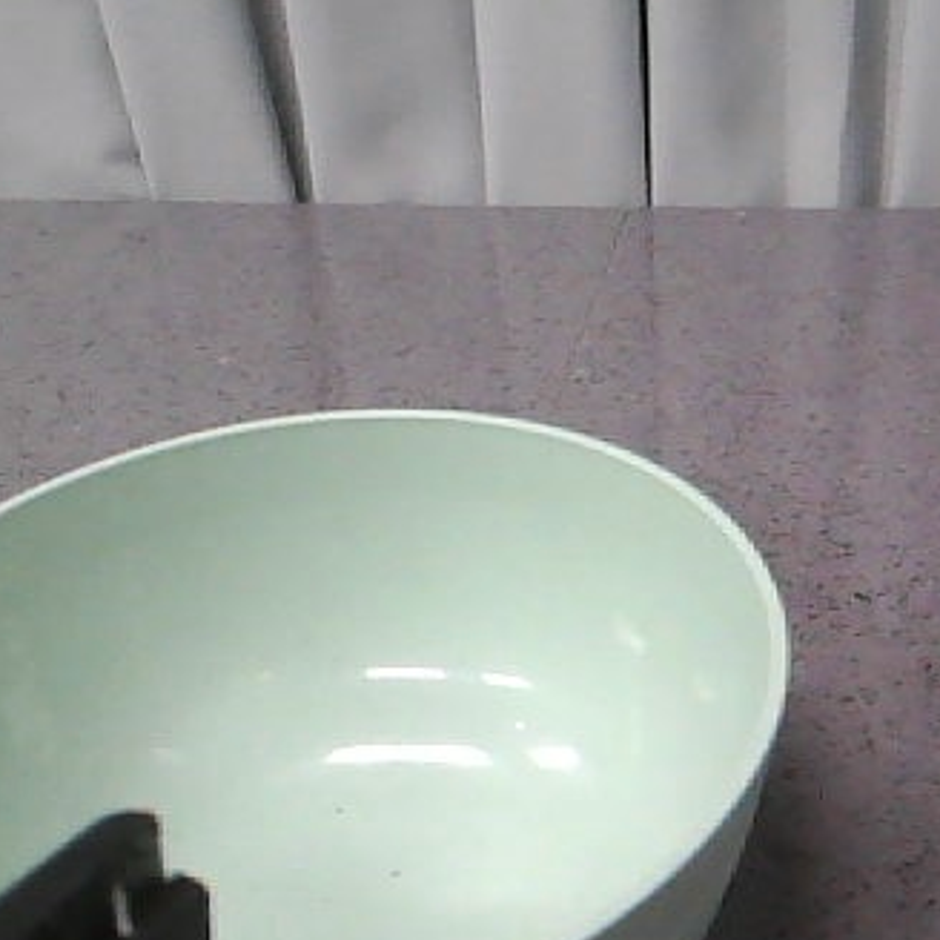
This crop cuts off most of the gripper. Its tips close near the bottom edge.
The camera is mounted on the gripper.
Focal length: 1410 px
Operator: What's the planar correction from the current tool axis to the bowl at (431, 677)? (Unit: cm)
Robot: 5.6 left; 10.4 down
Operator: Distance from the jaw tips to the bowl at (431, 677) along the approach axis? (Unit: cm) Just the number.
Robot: 24.2
